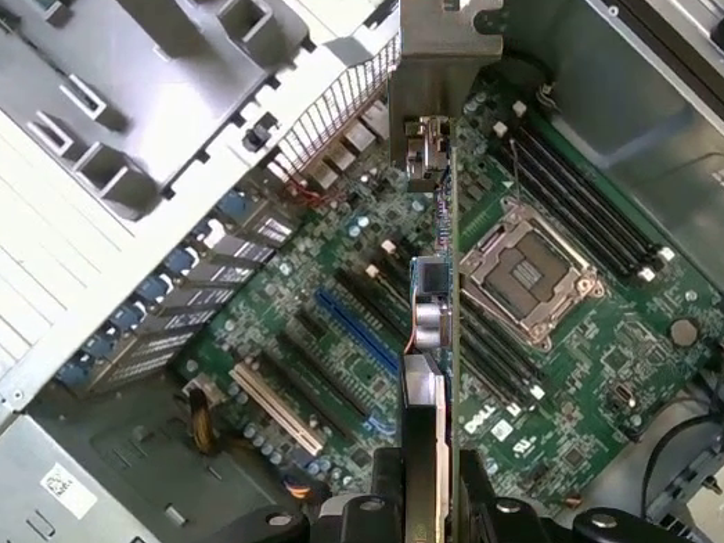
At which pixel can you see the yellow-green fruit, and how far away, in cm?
No yellow-green fruit in view, so I can't say.
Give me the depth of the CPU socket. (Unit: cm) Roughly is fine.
39 cm.
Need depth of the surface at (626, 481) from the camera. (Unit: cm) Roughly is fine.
39 cm.
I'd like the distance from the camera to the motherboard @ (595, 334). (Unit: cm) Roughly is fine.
39 cm.
